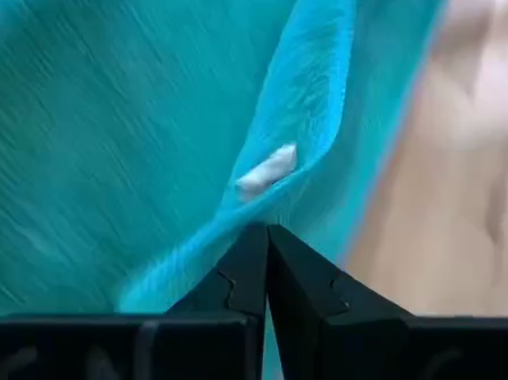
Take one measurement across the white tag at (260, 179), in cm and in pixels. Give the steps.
True size ≈ 2.5 cm
Edge pixels: (239, 196), (296, 151)
Size in the image = √((296 - 239)² + (196 - 151)²) = 73 px
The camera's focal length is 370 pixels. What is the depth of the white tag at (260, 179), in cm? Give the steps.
Distance from the camera = focal length × true size / size in the image = 370 × 2.5 / 73 = 12.7 cm
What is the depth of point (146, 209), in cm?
11.0
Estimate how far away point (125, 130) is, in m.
0.110
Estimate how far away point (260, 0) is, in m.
0.139
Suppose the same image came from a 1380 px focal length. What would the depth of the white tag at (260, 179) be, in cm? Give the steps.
Distance from the camera = focal length × true size / size in the image = 1380 × 2.5 / 73 = 47.3 cm
